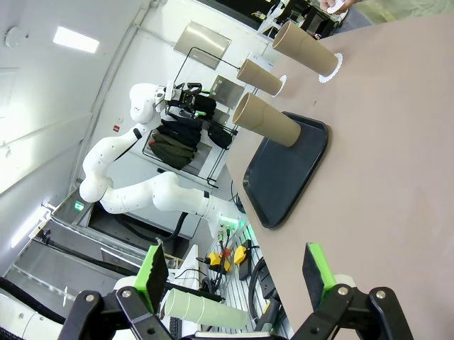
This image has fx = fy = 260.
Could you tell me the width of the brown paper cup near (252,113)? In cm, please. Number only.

6.8

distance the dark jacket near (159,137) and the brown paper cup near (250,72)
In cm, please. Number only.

349.2

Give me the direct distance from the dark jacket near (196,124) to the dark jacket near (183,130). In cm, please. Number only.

24.6

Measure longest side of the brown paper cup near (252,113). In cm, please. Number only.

17.1

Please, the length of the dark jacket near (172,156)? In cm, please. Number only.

73.9

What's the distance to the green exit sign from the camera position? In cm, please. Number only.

401.1

